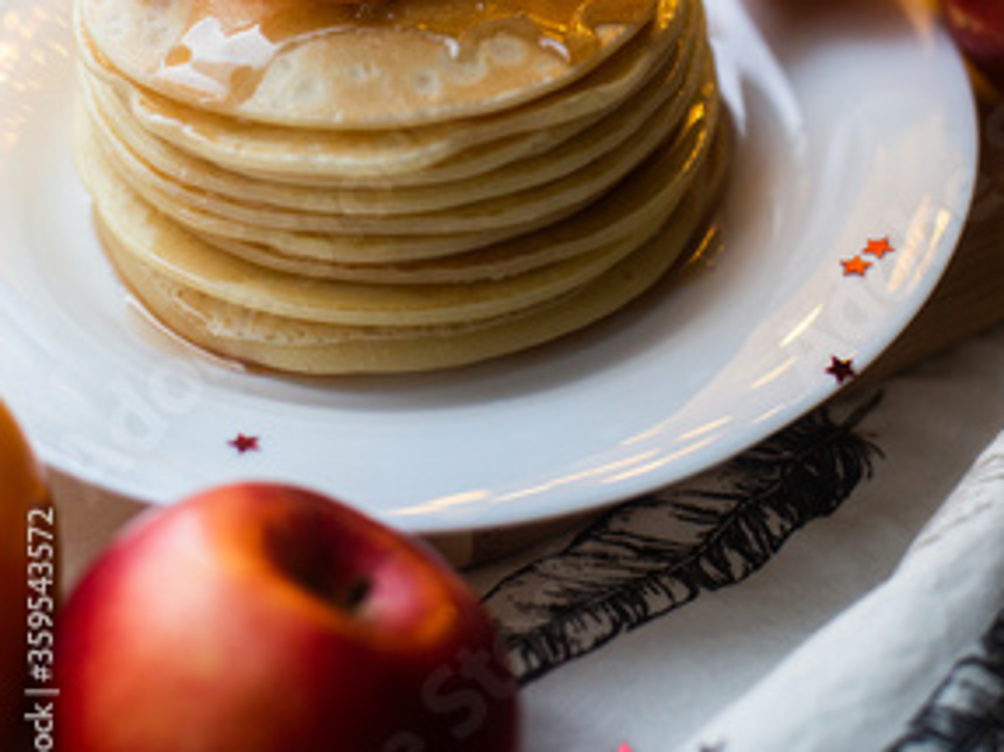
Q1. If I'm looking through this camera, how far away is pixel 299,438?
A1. About 50.5 cm.

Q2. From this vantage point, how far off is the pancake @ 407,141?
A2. Somewhere near 50.0 cm.

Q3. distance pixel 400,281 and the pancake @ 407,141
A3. My estimate is 3.1 cm.

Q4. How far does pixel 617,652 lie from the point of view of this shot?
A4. Around 50.4 cm.

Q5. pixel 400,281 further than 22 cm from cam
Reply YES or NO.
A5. YES.

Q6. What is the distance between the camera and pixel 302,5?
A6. 51.6 cm, roughly.

